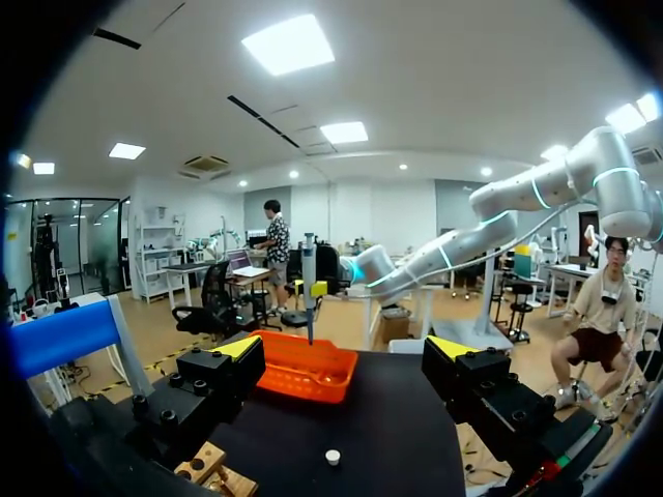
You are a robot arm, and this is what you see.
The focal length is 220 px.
| viewer distance to the point at [472, 274] | 11.7 feet |
| the point at [260, 178] camera range | 15.2 feet |
| the point at [196, 274] camera depth | 14.5 feet |
| the point at [495, 116] depth estimate | 5.8 feet |
| the point at [496, 122] range from camera | 6.2 feet |
| viewer distance to the point at [414, 332] | 7.6 feet |
| camera depth of the point at [386, 226] | 16.6 feet |
| point-to-point distance the point at [260, 178]–the point at [495, 116] | 15.6 feet |
